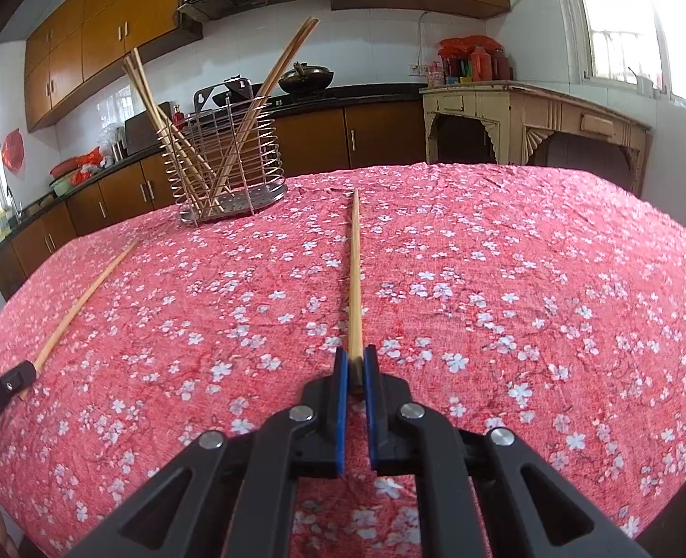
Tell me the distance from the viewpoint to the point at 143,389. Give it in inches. 4.8
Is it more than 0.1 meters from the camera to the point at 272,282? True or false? true
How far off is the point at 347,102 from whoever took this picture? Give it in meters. 1.209
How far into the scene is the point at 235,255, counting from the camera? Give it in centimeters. 23.4
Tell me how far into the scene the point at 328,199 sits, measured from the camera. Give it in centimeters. 32.3
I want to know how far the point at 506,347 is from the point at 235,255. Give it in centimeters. 20.9
